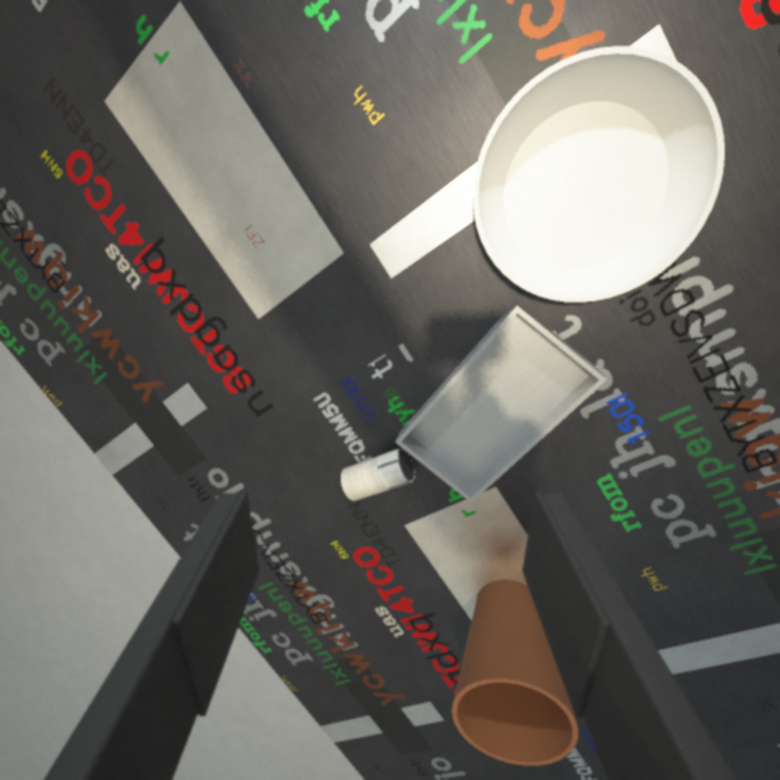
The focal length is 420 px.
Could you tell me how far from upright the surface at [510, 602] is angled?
7°.
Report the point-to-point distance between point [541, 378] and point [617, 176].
12.1 centimeters.
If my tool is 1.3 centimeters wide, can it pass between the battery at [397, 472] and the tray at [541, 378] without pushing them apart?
Nope.
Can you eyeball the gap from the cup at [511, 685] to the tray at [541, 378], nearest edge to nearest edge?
8.4 centimeters.
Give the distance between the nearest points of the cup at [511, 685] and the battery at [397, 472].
11.2 centimeters.
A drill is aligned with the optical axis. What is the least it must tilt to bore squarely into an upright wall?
66°.
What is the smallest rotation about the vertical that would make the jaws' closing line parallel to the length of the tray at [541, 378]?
53°.
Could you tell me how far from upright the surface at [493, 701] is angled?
7°.
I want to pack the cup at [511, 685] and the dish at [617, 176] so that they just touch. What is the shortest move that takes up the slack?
22.1 centimeters.
